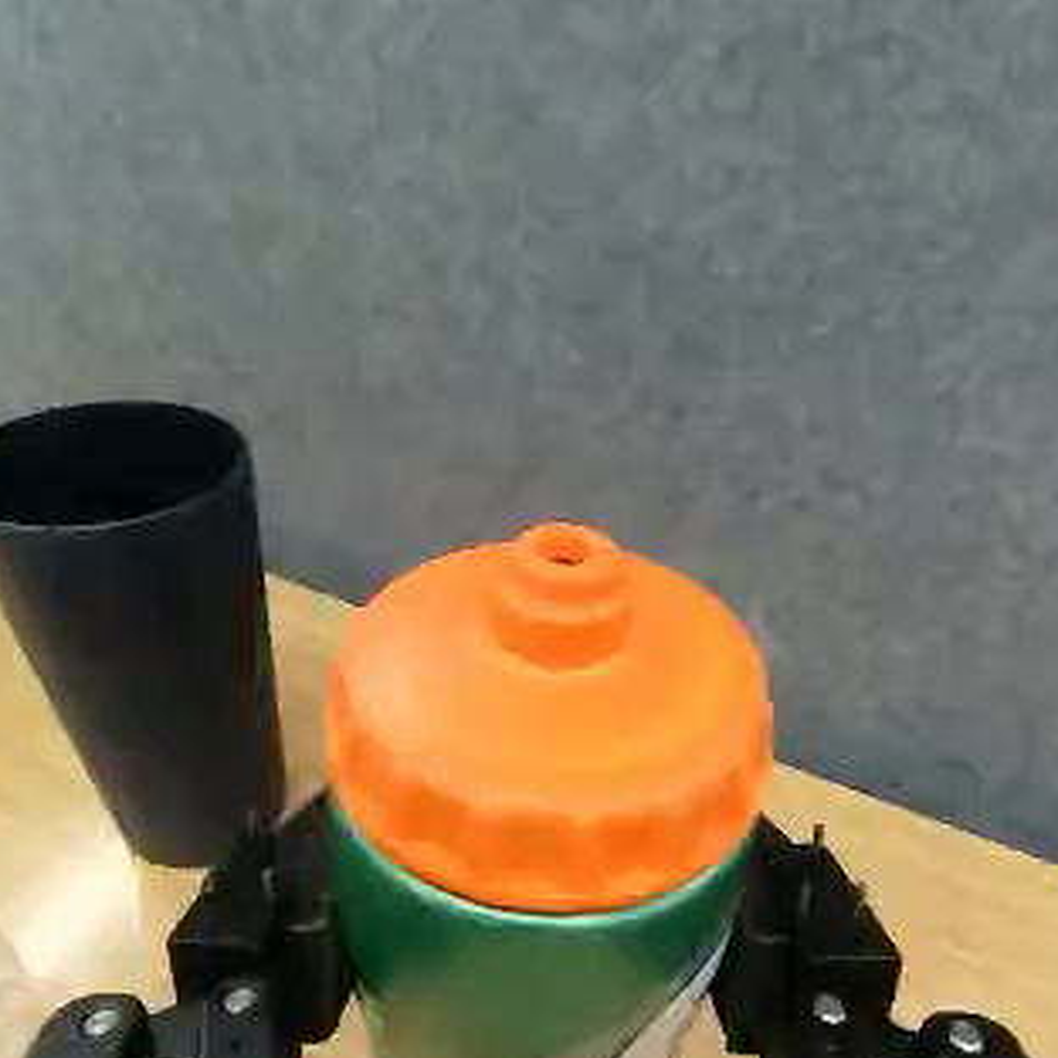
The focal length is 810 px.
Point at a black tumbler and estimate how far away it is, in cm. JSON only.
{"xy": [100, 476], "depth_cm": 28.8}
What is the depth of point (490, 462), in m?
0.412
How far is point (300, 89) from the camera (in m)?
0.344
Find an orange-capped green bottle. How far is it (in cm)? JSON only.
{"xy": [551, 720], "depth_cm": 10.5}
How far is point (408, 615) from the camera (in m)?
0.116
